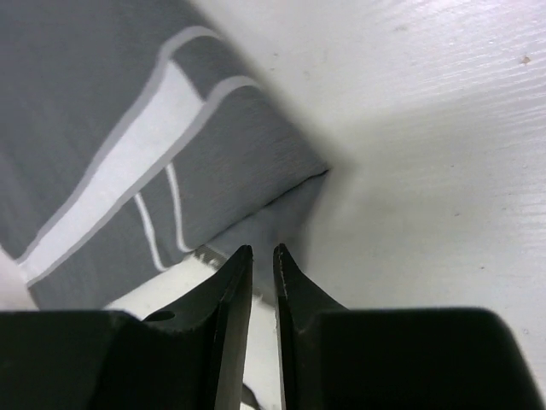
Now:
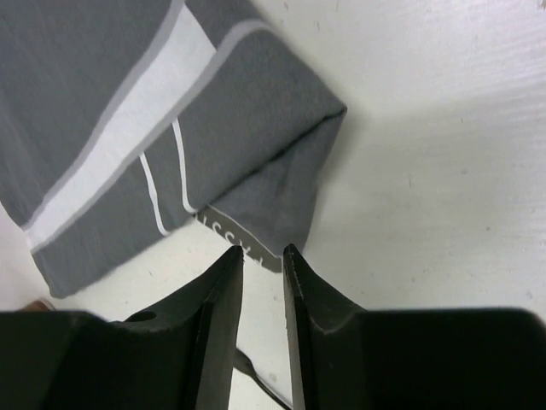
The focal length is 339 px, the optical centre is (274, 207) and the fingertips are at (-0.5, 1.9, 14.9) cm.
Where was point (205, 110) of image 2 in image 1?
[197, 156]
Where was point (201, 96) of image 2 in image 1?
[193, 143]
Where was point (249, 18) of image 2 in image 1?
[235, 75]
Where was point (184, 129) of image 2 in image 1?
[179, 172]
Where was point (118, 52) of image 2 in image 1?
[110, 98]
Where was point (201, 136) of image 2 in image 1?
[196, 180]
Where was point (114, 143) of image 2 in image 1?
[108, 182]
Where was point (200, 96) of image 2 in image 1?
[191, 142]
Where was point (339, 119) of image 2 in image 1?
[323, 178]
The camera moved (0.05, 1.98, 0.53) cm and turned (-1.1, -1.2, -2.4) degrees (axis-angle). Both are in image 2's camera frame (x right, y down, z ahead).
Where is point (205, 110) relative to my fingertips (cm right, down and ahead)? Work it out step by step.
Match in image 1: (197, 156)
Lens distortion: small
With the camera's turn undone = (197, 156) rotated by (1.1, 1.2, 2.4) degrees = (207, 147)
Parallax in y = 147 - 110 = 37 px
Pixels from centre = 147 - 207 = -60 px
Depth = (focal length * move down - pixels from centre * move ahead) / parallax = (339 * 1.98 - (-60) * 0.53) / 37 = (671.22 - (-31.8)) / 37 = 703.02 / 37 = 19.0 cm
Right of the camera = (x - centre x) * depth / focal length = (205 - 274) * 19.0 / 339 = -3.9 cm
Down from the camera = (y - centre y) * depth / focal length = (110 - 207) * 19.0 / 339 = -5.4 cm
From the fingertips = (right, down, depth) - fingertips = (-3.9, -5.4, 19.0) - (-0.5, 1.9, 14.9) = (-3.4, -7.3, 4.1) cm
Between the fingers? no
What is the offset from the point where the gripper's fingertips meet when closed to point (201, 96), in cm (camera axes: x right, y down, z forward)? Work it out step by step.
Match in image 1: (193, 143)
Lens distortion: small
With the camera's turn undone = (193, 143) rotated by (1.1, 1.2, 2.4) degrees = (203, 133)
Parallax in y = 133 - 96 = 37 px
Pixels from centre = 133 - 207 = -74 px
Depth = (focal length * move down - pixels from centre * move ahead) / parallax = (339 * 1.98 - (-74) * 0.53) / 37 = (671.22 - (-39.22)) / 37 = 710.44 / 37 = 19.2 cm
Right of the camera = (x - centre x) * depth / focal length = (201 - 274) * 19.2 / 339 = -4.1 cm
Down from the camera = (y - centre y) * depth / focal length = (96 - 207) * 19.2 / 339 = -6.3 cm
From the fingertips = (right, down, depth) - fingertips = (-4.1, -6.3, 19.2) - (-0.5, 1.9, 14.9) = (-3.6, -8.2, 4.3) cm
Between the fingers? no
